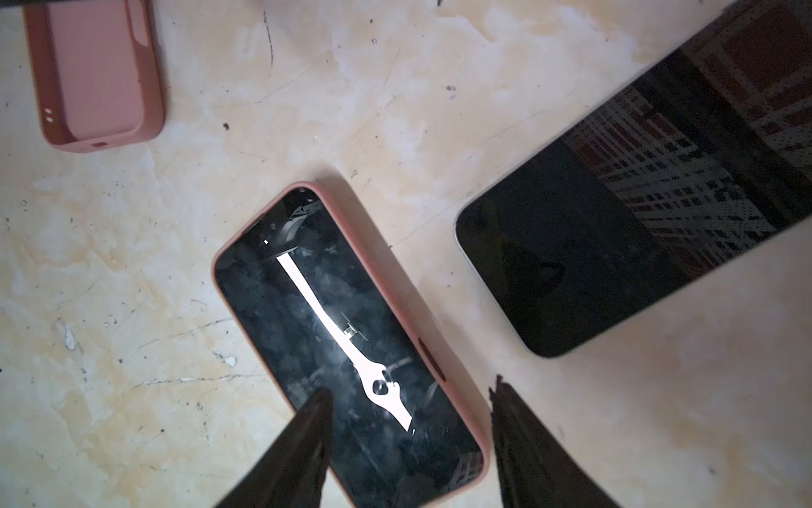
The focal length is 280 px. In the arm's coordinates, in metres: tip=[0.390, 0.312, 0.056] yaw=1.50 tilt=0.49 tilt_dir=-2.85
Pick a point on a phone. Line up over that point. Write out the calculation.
Phone: at (319, 316)
Going straight down, the gripper lands at: (421, 368)
Error right in the picture ~ -0.049 m
Error up in the picture ~ 0.021 m
Picture right, in the arm's axes = (cos(yaw), sin(yaw)) = (cos(1.50), sin(1.50)) = (0.071, 0.997)
Picture up, in the arm's axes = (-sin(yaw), cos(yaw)) = (-0.997, 0.071)
Move = error right * picture right + error up * picture up = -0.049 * (0.071, 0.997) + 0.021 * (-0.997, 0.071) = (-0.024, -0.047) m
Target = tip + move = (0.390, 0.312) + (-0.024, -0.047) = (0.366, 0.265) m
Distance to move = sqrt((-0.024)**2 + (-0.047)**2) = 0.053 m
Lined up already (within 0.02 m)? 0.053 >= 0.02, so no
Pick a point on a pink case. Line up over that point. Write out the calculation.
Pink case: at (97, 83)
Going straight down, the gripper lands at: (421, 368)
Error right in the picture ~ -0.185 m
Error up in the picture ~ 0.137 m
Picture right, in the arm's axes = (cos(yaw), sin(yaw)) = (cos(1.50), sin(1.50)) = (0.071, 0.997)
Picture up, in the arm's axes = (-sin(yaw), cos(yaw)) = (-0.997, 0.071)
Move = error right * picture right + error up * picture up = -0.185 * (0.071, 0.997) + 0.137 * (-0.997, 0.071) = (-0.150, -0.175) m
Target = tip + move = (0.390, 0.312) + (-0.150, -0.175) = (0.240, 0.137) m
Distance to move = sqrt((-0.150)**2 + (-0.175)**2) = 0.230 m
Lined up already (within 0.02 m)? 0.230 >= 0.02, so no
